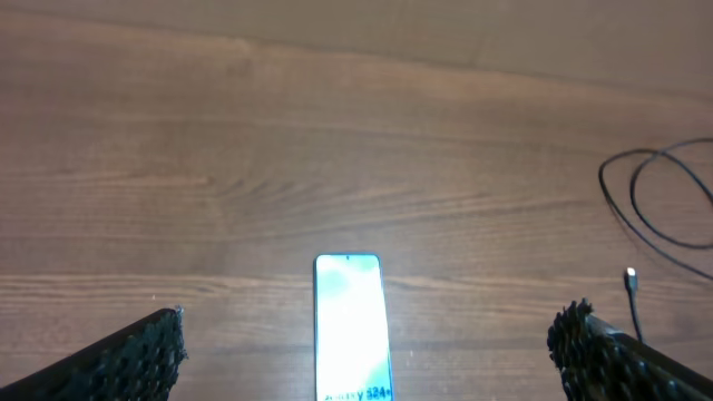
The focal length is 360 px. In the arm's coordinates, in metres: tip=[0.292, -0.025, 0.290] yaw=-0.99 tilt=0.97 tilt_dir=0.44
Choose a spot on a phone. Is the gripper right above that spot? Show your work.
Phone: at (352, 355)
Where the gripper would land: (293, 380)
Offset right in the image ≈ 0.058 m
Offset up in the image ≈ 0.023 m
Image right, in the arm's axes = (cos(yaw), sin(yaw)) = (cos(-0.99), sin(-0.99)) = (0.549, -0.836)
Image up, in the arm's axes = (-sin(yaw), cos(yaw)) = (0.836, 0.549)
Move = offset right · image right + offset up · image up = 0.058 · (0.549, -0.836) + 0.023 · (0.836, 0.549) = (0.051, -0.036) m
Goal = tip + move = (0.292, -0.025) + (0.051, -0.036) = (0.343, -0.061) m
Length of the move = √(0.051² + (-0.036)²) = 0.062 m
Lined up (within 0.02 m)? 0.062 ≥ 0.02, so no
